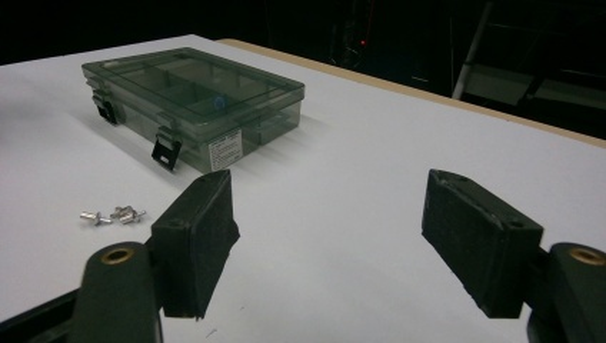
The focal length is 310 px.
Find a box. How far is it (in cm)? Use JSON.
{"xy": [183, 87], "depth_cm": 31.2}
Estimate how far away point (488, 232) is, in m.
0.070
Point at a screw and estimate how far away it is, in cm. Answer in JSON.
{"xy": [93, 217], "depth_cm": 20.9}
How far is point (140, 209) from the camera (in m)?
0.225
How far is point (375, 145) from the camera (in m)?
0.316
